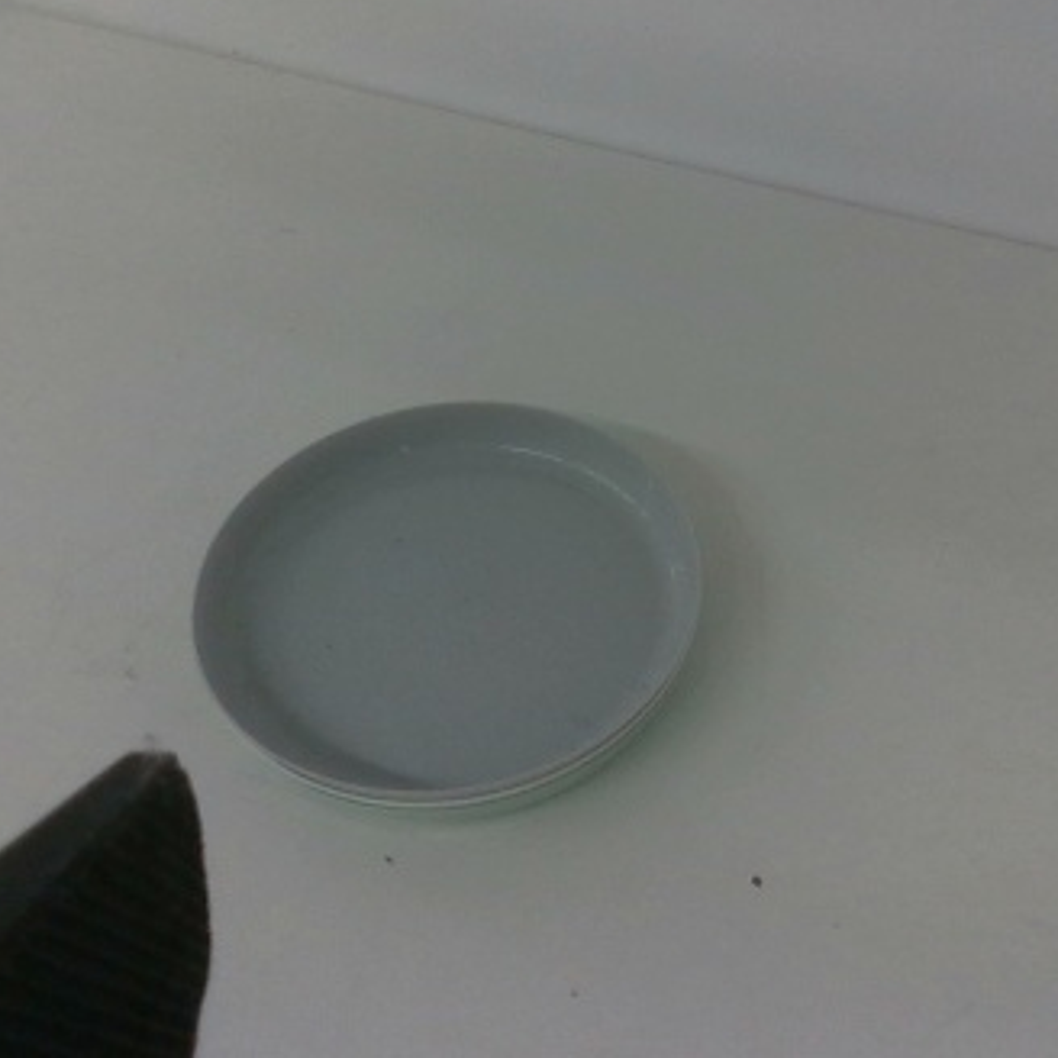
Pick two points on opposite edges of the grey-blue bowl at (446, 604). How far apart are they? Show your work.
True size ≈ 18.8 cm
Opposite edges: (195, 606), (701, 606)
Size in pixels = 701 - 195 = 506 px
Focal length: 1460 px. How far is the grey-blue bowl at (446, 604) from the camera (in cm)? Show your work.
Depth = focal length · true size / size in pixels = 1460 · 18.8 / 506 = 54.2 cm
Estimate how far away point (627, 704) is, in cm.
51.8
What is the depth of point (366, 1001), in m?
0.459
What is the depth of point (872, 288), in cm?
65.6
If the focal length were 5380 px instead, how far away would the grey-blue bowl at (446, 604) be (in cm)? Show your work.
Depth = focal length · true size / size in pixels = 5380 · 18.8 / 506 = 199.9 cm
